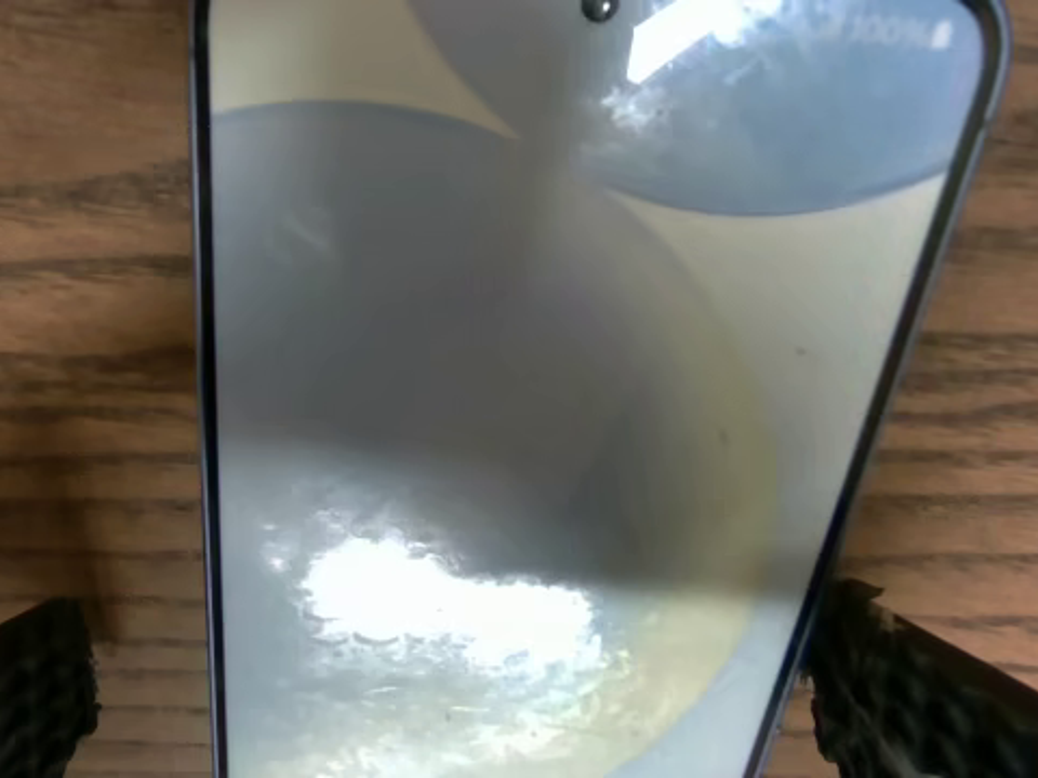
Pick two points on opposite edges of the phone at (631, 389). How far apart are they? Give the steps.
True span: about 8.2 cm
Opposite edges: (202, 389), (889, 389)
Span in pixels = 889 - 202 = 687 px
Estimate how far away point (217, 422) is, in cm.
8.4
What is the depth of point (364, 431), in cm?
8.3
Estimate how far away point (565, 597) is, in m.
0.091
